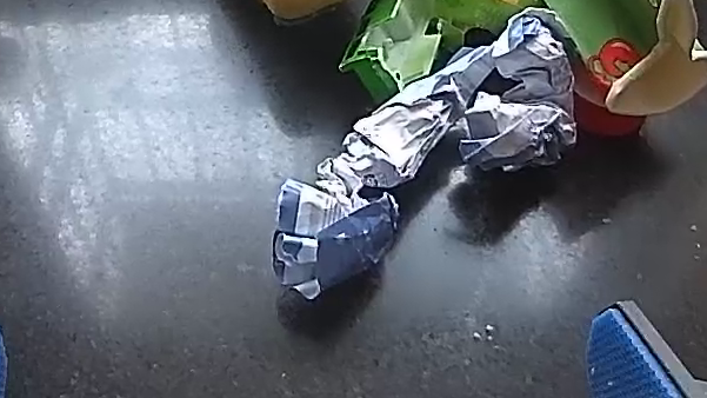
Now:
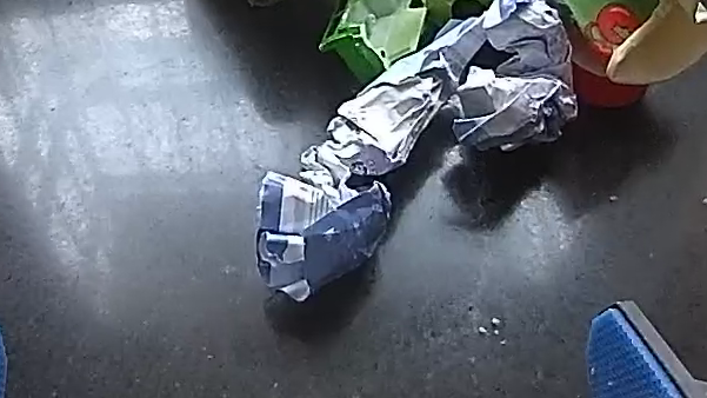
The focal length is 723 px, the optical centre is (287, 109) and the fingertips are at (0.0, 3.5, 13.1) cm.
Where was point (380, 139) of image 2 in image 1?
[391, 155]
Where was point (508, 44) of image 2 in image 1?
[515, 72]
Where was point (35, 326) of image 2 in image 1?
[61, 311]
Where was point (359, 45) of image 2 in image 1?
[376, 67]
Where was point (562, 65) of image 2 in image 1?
[564, 94]
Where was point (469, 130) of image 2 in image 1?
[474, 150]
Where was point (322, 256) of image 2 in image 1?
[333, 258]
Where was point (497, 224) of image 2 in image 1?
[496, 239]
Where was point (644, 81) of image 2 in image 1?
[641, 113]
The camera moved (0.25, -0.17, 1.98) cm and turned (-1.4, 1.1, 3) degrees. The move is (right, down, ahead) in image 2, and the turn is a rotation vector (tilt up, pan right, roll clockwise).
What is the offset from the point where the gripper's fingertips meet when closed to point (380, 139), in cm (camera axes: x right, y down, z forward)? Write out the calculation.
In image 1: (391, 155)
Lens distortion: small
With the camera's turn undone = (391, 155) rotated by (1.4, -1.1, -3) degrees = (379, 132)
Shift in y = 132 - 139 = -7 px, too small to triangulate
Depth ~ 24.3 cm
Right of the camera = (x - centre x) * depth / focal length = (380 - 287) * 24.3 / 723 = 3.1 cm
Down from the camera = (y - centre y) * depth / focal length = (139 - 109) * 24.3 / 723 = 1.0 cm
Offset = (right, down, depth) - fingertips = (3.1, 1.0, 24.3) - (0.0, 3.5, 13.1) = (3.1, -2.5, 11.2) cm
Between the fingers? no
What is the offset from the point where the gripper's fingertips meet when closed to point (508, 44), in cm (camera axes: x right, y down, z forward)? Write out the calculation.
In image 1: (515, 72)
Lens distortion: too large to triangulate
Depth ~ 25.8 cm
Right of the camera ~ 8.2 cm
Down from the camera ~ -2.4 cm
Offset = (right, down, depth) - fingertips = (8.2, -2.4, 25.8) - (0.0, 3.5, 13.1) = (8.2, -5.9, 12.7) cm
Between the fingers? no
